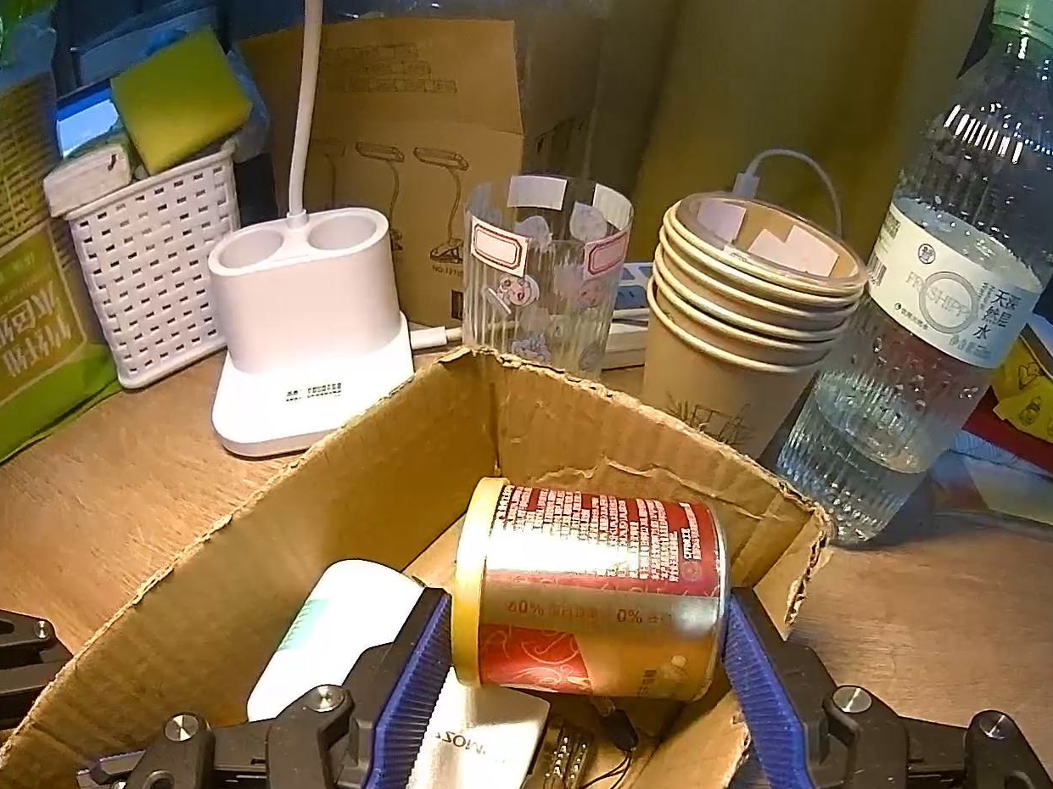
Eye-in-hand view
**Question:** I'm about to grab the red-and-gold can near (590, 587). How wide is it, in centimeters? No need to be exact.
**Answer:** 6 cm

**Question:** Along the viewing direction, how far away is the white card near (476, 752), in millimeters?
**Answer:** 119 mm

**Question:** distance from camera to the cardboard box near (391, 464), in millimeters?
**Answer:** 155 mm

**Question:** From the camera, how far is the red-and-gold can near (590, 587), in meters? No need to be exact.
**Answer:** 0.11 m

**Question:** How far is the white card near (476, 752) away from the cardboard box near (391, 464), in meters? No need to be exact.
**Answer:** 0.09 m

